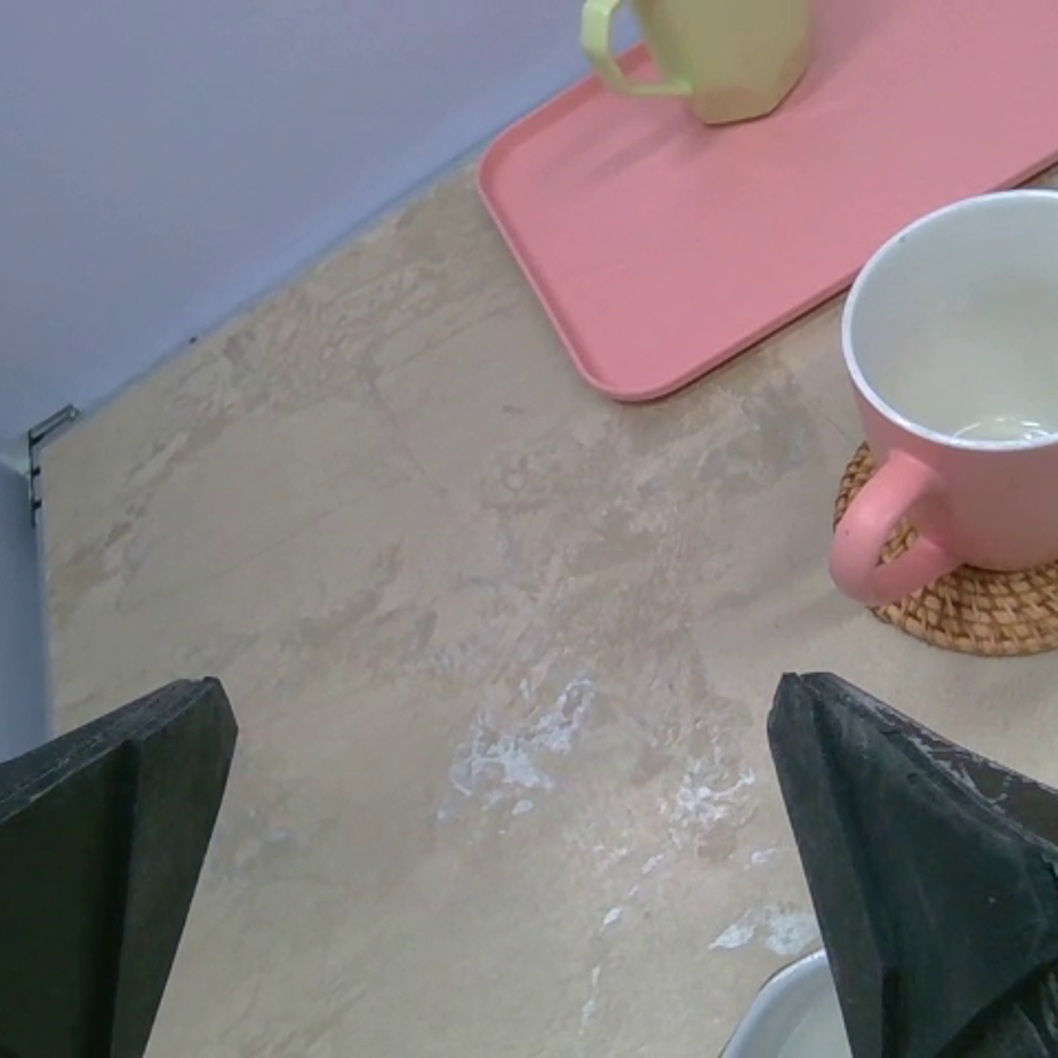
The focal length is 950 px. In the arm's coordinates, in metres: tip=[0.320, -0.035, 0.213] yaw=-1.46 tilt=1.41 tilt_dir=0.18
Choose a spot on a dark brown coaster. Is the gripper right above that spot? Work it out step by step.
Dark brown coaster: pixel (1003, 616)
Spot straight below the gripper: (779, 918)
Error right in the image ≈ 0.087 m
Error up in the image ≈ 0.086 m
Image right, in the arm's axes = (cos(yaw), sin(yaw)) = (cos(-1.46), sin(-1.46)) = (0.111, -0.994)
Image up, in the arm's axes = (-sin(yaw), cos(yaw)) = (0.994, 0.111)
Move = error right × image right + error up × image up = 0.087 × (0.111, -0.994) + 0.086 × (0.994, 0.111) = (0.095, -0.077) m
Target = tip + move = (0.320, -0.035) + (0.095, -0.077) = (0.415, -0.112) m
Length of the move = √(0.095² + (-0.077)²) = 0.122 m
Lined up (within 0.02 m)? 0.122 ≥ 0.02, so no
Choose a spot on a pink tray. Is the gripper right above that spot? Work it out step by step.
Pink tray: pixel (686, 230)
Spot straight below the gripper: (779, 918)
Error right in the image ≈ -0.002 m
Error up in the image ≈ 0.307 m
Image right, in the arm's axes = (cos(yaw), sin(yaw)) = (cos(-1.46), sin(-1.46)) = (0.111, -0.994)
Image up, in the arm's axes = (-sin(yaw), cos(yaw)) = (0.994, 0.111)
Move = error right × image right + error up × image up = -0.002 × (0.111, -0.994) + 0.307 × (0.994, 0.111) = (0.305, 0.036) m
Target = tip + move = (0.320, -0.035) + (0.305, 0.036) = (0.625, 0.001) m
Length of the move = √(0.305² + 0.036²) = 0.307 m
Lined up (within 0.02 m)? 0.307 ≥ 0.02, so no
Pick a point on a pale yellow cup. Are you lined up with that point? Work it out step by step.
Pale yellow cup: pixel (743, 78)
Spot straight below the gripper: (779, 918)
Error right in the image ≈ 0.040 m, after correcting for the viewing angle (in raw pixels, the point is left of the landing spot)
Error up in the image ≈ 0.359 m
Image right, in the arm's axes = (cos(yaw), sin(yaw)) = (cos(-1.46), sin(-1.46)) = (0.111, -0.994)
Image up, in the arm's axes = (-sin(yaw), cos(yaw)) = (0.994, 0.111)
Move = error right × image right + error up × image up = 0.040 × (0.111, -0.994) + 0.359 × (0.994, 0.111) = (0.361, 0.000) m
Target = tip + move = (0.320, -0.035) + (0.361, 0.000) = (0.681, -0.035) m
Length of the move = √(0.361² + 0.000²) = 0.361 m
Lined up (within 0.02 m)? 0.361 ≥ 0.02, so no
